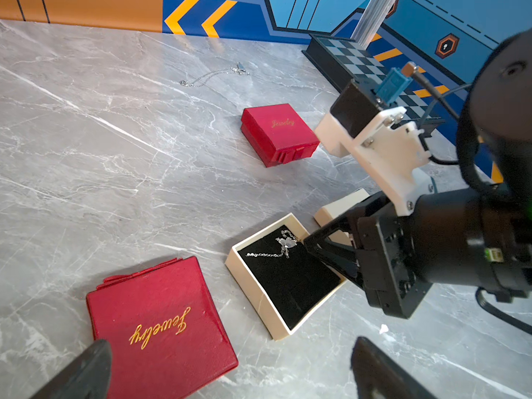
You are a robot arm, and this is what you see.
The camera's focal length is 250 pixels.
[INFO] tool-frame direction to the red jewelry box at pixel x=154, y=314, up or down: down
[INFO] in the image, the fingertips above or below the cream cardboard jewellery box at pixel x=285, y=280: below
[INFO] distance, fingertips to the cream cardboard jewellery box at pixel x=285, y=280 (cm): 15
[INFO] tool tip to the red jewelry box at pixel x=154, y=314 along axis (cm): 7
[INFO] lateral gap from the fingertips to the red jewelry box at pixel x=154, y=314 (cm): left 6
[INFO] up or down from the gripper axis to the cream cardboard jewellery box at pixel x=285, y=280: down
